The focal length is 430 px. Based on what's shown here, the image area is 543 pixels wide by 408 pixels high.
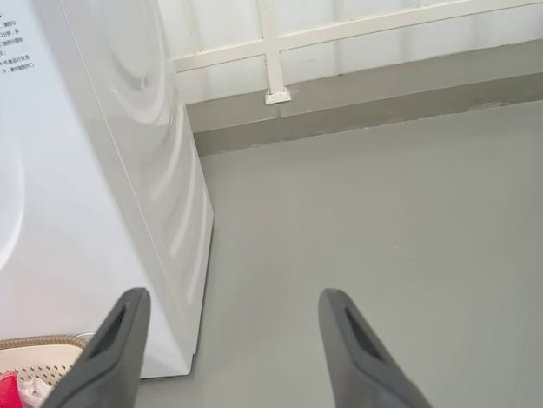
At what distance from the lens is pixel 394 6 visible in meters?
1.184

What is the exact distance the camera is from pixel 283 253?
78.5cm

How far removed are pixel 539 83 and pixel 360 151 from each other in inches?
18.17

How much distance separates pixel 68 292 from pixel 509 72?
112.5 cm

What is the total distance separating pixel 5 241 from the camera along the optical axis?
442 millimetres

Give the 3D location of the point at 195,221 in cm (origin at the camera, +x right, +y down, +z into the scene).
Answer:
(-13.2, 3.0, 73.5)

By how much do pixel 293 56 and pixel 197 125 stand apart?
1.198 ft

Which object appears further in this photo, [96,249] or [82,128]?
[96,249]

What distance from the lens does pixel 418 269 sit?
700 mm

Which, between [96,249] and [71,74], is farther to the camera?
[96,249]

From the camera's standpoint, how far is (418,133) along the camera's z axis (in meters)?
1.075

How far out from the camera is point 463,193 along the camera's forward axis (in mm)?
848

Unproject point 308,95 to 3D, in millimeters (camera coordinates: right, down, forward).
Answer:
(101, -306, 1253)

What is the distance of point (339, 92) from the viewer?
1.232 metres

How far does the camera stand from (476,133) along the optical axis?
102.4 centimetres

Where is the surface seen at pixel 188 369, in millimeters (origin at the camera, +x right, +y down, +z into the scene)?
(-113, 224, 561)

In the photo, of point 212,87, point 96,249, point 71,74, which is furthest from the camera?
point 212,87

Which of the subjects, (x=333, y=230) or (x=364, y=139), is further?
(x=364, y=139)

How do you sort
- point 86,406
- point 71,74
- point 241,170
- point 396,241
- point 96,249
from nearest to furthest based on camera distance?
point 86,406
point 71,74
point 96,249
point 396,241
point 241,170

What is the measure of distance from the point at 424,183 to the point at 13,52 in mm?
767

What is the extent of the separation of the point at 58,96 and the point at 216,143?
832mm

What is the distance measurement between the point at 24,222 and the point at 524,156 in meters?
0.910

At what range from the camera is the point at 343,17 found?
3.923 feet
